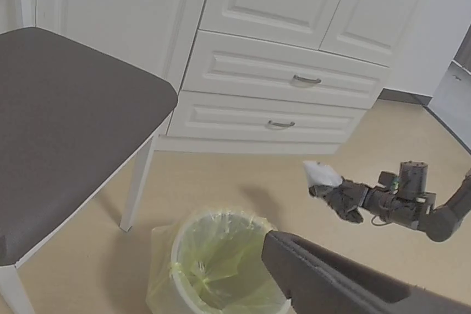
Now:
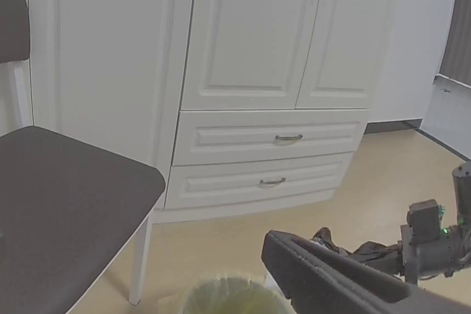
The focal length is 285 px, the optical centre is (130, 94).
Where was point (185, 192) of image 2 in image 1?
[190, 121]
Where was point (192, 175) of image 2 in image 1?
[201, 103]
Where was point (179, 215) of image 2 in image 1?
[181, 144]
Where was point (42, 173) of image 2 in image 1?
[40, 73]
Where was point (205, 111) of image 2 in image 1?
[225, 35]
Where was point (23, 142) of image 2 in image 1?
[23, 43]
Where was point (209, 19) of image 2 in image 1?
out of view
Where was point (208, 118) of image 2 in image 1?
[227, 43]
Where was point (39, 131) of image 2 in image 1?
[42, 33]
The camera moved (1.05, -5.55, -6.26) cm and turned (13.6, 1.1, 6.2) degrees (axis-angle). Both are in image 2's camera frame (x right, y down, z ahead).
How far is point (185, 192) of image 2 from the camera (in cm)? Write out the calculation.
Same point in image 1: (190, 121)
Lens distortion: small
Corrected for the turn = (190, 121) rotated by (-13.6, -1.1, -6.2) degrees = (194, 185)
Shift in x = 194 - 185 = 9 px, too small to triangulate
Estimated depth ≈ 90.8 cm
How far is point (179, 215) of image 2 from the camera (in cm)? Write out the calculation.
Same point in image 1: (181, 144)
Lens distortion: too large to triangulate
Estimated depth ≈ 94.9 cm
